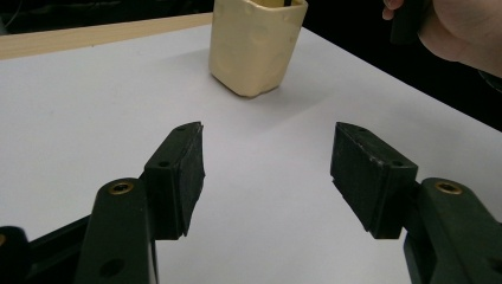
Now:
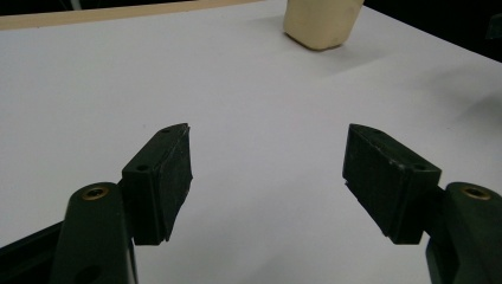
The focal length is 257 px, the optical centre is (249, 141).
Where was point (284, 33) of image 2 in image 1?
[211, 75]
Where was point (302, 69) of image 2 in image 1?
[227, 126]
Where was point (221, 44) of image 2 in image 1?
[130, 96]
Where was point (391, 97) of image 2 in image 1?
[326, 159]
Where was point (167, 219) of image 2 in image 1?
on the gripper
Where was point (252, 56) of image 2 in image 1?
[167, 112]
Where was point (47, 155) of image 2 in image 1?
out of view
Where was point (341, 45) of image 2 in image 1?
[277, 86]
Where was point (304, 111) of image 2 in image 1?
[222, 197]
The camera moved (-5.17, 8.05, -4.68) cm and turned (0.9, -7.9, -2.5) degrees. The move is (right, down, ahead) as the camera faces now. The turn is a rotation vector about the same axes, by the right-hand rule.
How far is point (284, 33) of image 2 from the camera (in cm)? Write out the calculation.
In image 1: (211, 75)
Lens distortion: small
Without the rotation = (211, 75) rotated by (-0.9, 7.9, 2.5) degrees = (250, 79)
Parallax in y = 79 - 33 = 46 px
Pixels from centre = 79 - 141 = -62 px
Depth = (focal length * move down - pixels from centre * move ahead) / parallax = (257 * 8.05 - (-62) * (-4.68)) / 46 = (2068.85 - 290.16) / 46 = 1778.69 / 46 = 38.7 cm
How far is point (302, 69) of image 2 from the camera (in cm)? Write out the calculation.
In image 1: (227, 126)
Lens distortion: small
Without the rotation = (227, 126) rotated by (-0.9, 7.9, 2.5) degrees = (263, 130)
Parallax in y = 130 - 69 = 61 px
Pixels from centre = 130 - 141 = -11 px
Depth = (focal length * move down - pixels from centre * move ahead) / parallax = (257 * 8.05 - (-11) * (-4.68)) / 61 = (2068.85 - 51.48) / 61 = 2017.37 / 61 = 33.1 cm
